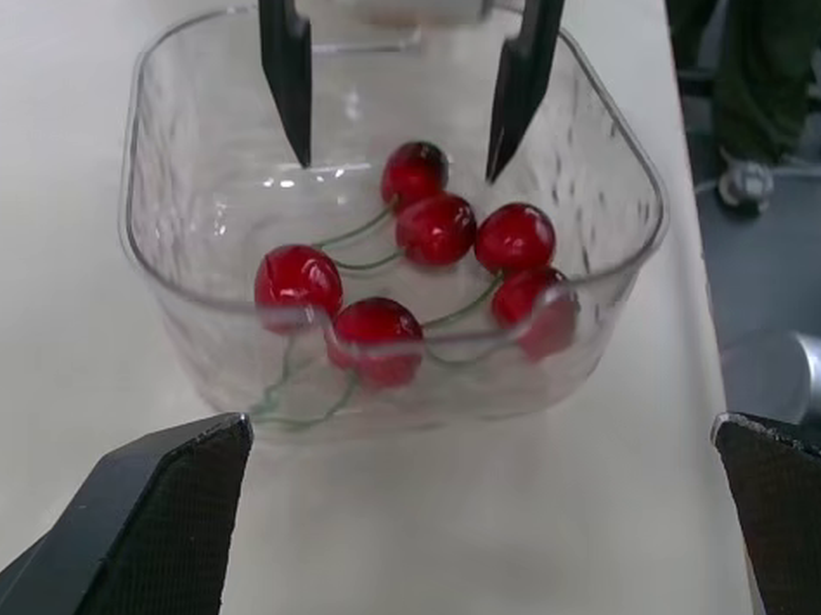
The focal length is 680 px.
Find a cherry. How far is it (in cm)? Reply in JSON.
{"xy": [369, 323], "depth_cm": 23.4}
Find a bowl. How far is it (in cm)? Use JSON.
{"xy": [219, 193], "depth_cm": 28.8}
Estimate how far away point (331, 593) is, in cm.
19.8
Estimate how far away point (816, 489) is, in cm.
7.8
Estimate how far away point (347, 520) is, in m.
0.212
